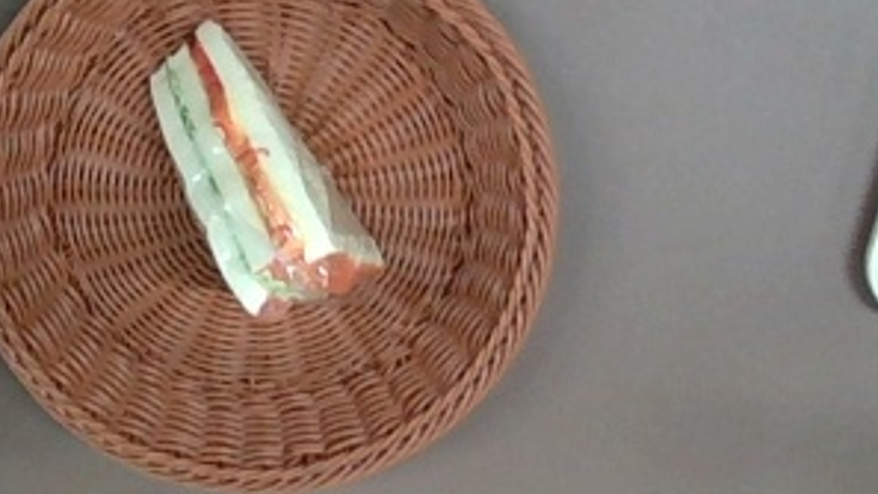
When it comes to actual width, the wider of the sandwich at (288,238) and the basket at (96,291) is the basket.
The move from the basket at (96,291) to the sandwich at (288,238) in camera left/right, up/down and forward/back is 10.6 centimeters to the right, 3.0 centimeters up and 12.1 centimeters back.
